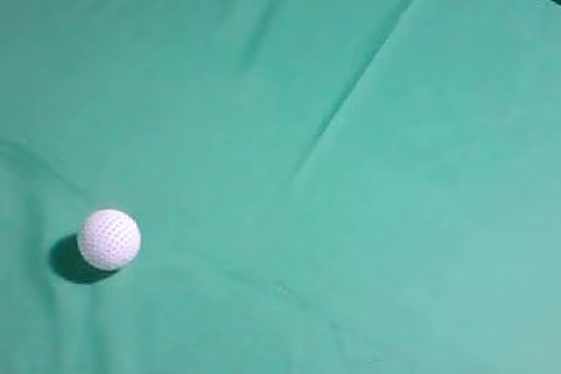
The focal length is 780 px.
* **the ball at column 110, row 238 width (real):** 4 cm
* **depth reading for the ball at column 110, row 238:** 50 cm
